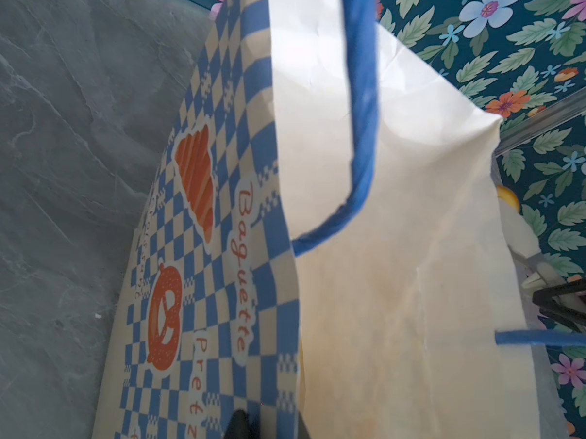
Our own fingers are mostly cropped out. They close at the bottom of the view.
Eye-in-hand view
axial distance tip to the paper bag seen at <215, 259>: 0.04 metres.
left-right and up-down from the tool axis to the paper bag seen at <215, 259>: 0.02 metres left, then 0.03 metres up.
